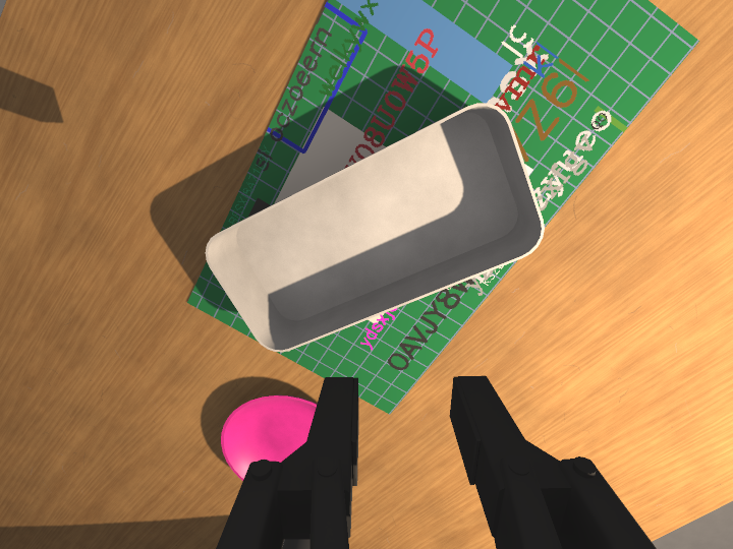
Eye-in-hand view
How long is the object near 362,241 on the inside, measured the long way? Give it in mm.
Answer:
235 millimetres
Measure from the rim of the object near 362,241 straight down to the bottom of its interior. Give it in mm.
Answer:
53 millimetres
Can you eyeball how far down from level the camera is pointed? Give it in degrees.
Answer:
69 degrees
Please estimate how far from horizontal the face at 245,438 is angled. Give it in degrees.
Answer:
34 degrees
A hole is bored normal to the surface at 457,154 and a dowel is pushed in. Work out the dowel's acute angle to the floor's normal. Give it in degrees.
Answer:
0 degrees
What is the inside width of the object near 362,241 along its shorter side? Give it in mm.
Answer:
107 millimetres
